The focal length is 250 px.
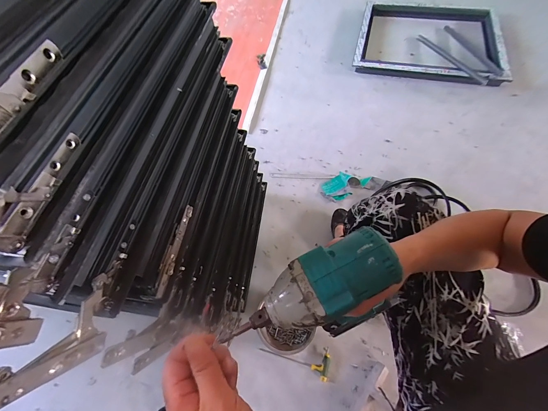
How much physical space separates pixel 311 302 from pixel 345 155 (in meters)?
1.013

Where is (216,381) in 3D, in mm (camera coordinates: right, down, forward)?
(-50, 152, 218)

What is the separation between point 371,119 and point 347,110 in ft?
0.403

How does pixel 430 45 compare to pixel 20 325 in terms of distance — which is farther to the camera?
pixel 430 45

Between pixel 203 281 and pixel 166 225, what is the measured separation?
0.629ft

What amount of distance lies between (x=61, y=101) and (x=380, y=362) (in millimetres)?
898

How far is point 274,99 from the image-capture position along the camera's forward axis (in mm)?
1330

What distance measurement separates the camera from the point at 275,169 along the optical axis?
1.133m

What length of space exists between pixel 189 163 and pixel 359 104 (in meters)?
1.072

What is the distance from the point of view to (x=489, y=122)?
1090 mm

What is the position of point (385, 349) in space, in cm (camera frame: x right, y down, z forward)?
(33.3, 43.1, 75.6)

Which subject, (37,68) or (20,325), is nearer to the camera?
(37,68)

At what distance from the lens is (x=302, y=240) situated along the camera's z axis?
3.160ft

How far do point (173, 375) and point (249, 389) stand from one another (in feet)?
2.046

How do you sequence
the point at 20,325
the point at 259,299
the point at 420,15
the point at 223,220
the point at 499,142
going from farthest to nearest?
1. the point at 420,15
2. the point at 499,142
3. the point at 259,299
4. the point at 223,220
5. the point at 20,325

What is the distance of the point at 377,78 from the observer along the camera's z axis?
50.65 inches

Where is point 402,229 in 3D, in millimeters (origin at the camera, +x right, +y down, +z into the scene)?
(202, 38, 396)

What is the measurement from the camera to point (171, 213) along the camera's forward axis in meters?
0.387

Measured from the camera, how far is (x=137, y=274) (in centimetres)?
33.4

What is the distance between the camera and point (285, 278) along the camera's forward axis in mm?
226

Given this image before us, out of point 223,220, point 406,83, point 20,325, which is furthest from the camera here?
point 406,83

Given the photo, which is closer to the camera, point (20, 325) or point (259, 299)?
point (20, 325)

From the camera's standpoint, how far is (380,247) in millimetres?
211
